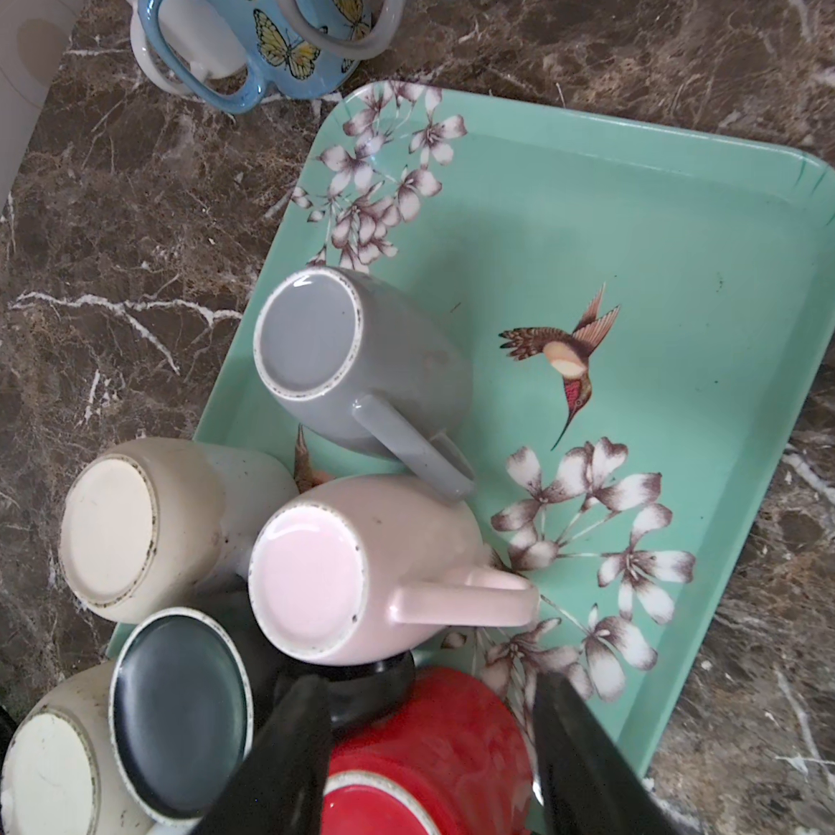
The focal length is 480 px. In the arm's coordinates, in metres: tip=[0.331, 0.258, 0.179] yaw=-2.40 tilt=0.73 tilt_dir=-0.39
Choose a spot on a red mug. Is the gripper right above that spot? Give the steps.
Red mug: at (430, 778)
Going straight down, the gripper lands at: (534, 607)
Gap right in the image ≈ -0.032 m
Gap up in the image ≈ -0.052 m
Image right, in the arm's axes = (cos(yaw), sin(yaw)) = (cos(-2.40), sin(-2.40)) = (-0.737, -0.675)
Image up, in the arm's axes = (-sin(yaw), cos(yaw)) = (0.675, -0.737)
Move = gap right · image right + gap up · image up = -0.032 · (-0.737, -0.675) + (-0.052) · (0.675, -0.737) = (-0.012, 0.060) m
Target = tip + move = (0.331, 0.258) + (-0.012, 0.060) = (0.319, 0.318) m
Distance to move = √((-0.012)² + 0.060²) = 0.061 m
Lined up (within 0.02 m)? 0.061 ≥ 0.02, so no
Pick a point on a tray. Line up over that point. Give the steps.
Tray: at (506, 207)
Going straight down, the gripper lands at: (534, 607)
Gap right in the image ≈ -0.014 m
Gap up in the image ≈ 0.203 m
Image right, in the arm's axes = (cos(yaw), sin(yaw)) = (cos(-2.40), sin(-2.40)) = (-0.737, -0.675)
Image up, in the arm's axes = (-sin(yaw), cos(yaw)) = (0.675, -0.737)
Move = gap right · image right + gap up · image up = -0.014 · (-0.737, -0.675) + 0.203 · (0.675, -0.737) = (0.147, -0.140) m
Target = tip + move = (0.331, 0.258) + (0.147, -0.140) = (0.478, 0.118) m
Distance to move = √(0.147² + (-0.140)²) = 0.203 m
Lined up before the move (within 0.02 m)? 0.203 ≥ 0.02, so no
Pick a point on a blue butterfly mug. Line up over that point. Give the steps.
Blue butterfly mug: at (305, 69)
Going straight down, the gripper lands at: (534, 607)
Gap right in the image ≈ -0.140 m
Gap up in the image ≈ 0.310 m
Image right, in the arm's axes = (cos(yaw), sin(yaw)) = (cos(-2.40), sin(-2.40)) = (-0.737, -0.675)
Image up, in the arm's axes = (-sin(yaw), cos(yaw)) = (0.675, -0.737)
Move = gap right · image right + gap up · image up = -0.140 · (-0.737, -0.675) + 0.310 · (0.675, -0.737) = (0.312, -0.134) m
Target = tip + move = (0.331, 0.258) + (0.312, -0.134) = (0.643, 0.124) m
Distance to move = √(0.312² + (-0.134)²) = 0.340 m
Lined up before the move (within 0.02 m)? 0.340 ≥ 0.02, so no
